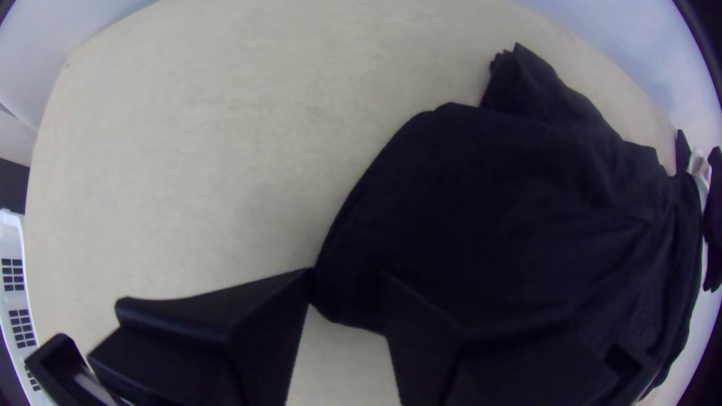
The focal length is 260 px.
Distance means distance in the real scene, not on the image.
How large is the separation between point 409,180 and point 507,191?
2.16 inches

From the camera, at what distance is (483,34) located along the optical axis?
0.134 meters

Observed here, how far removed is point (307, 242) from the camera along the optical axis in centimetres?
11.9

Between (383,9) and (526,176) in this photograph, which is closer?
(526,176)

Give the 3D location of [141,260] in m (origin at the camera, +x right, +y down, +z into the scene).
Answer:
(-0.119, 0.031, 0.116)

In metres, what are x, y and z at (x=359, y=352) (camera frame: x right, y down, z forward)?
(0.008, 0.071, 0.113)

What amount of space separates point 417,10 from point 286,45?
9.4 cm

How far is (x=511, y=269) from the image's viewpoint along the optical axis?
0.371 ft

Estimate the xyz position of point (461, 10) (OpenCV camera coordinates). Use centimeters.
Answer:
(8.9, -14.8, 13.7)

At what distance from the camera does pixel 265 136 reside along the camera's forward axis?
0.407 ft

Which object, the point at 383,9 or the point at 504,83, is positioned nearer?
the point at 504,83

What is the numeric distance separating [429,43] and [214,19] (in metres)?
0.151

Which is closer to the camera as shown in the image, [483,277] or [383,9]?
[483,277]

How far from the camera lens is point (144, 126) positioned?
0.125 m

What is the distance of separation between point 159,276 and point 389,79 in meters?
0.169

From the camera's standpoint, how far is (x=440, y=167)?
116 mm

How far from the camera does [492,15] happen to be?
13.8cm

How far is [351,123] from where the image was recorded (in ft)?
0.411

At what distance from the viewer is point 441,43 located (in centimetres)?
13.2

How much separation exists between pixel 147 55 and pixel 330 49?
14.8cm

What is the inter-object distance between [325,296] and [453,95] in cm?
12.6
